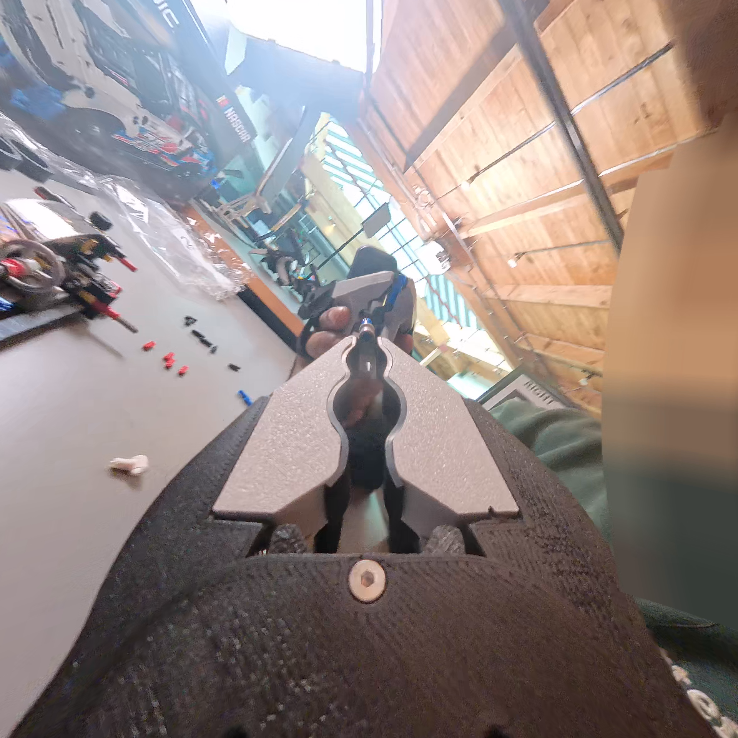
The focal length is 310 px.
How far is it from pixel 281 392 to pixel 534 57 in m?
3.064

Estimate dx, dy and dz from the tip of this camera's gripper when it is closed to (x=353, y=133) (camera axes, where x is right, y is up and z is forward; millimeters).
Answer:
(-241, 3634, 4637)

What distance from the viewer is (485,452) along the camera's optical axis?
78mm

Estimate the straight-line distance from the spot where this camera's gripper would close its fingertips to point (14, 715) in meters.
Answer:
0.161

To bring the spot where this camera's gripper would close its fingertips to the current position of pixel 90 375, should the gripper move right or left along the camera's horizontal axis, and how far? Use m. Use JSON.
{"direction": "left", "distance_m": 0.174}

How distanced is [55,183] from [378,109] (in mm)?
5468

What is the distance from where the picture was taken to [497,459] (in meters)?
0.076

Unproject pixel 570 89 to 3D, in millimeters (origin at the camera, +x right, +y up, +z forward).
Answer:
(1589, 2201, 2441)

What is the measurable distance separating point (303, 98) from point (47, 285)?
0.651m

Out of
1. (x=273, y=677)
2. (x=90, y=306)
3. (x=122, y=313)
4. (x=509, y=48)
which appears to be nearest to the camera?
(x=273, y=677)

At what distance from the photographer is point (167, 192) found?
57.0cm

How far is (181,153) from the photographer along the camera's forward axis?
1.745 ft

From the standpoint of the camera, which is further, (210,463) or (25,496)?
(25,496)

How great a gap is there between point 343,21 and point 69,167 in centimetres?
45.7

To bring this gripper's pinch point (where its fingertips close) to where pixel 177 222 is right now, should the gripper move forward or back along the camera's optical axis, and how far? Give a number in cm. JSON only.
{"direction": "forward", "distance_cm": 38.5}

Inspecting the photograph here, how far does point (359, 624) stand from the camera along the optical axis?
0.045 meters

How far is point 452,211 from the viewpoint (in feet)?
16.219

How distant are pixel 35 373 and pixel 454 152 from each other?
490.7 centimetres

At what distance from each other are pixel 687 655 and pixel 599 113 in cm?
348.9

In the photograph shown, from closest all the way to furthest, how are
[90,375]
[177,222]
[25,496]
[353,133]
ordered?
1. [25,496]
2. [90,375]
3. [177,222]
4. [353,133]

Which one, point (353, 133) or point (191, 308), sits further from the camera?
point (353, 133)

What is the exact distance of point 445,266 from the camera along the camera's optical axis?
15.753 ft

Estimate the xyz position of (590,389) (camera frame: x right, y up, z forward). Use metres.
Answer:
(3.516, -0.327, 4.922)

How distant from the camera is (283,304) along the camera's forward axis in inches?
28.57

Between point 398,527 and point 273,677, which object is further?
point 398,527

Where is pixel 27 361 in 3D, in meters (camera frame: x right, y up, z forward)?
(-0.182, 0.004, 0.164)

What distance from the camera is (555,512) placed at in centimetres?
6.4
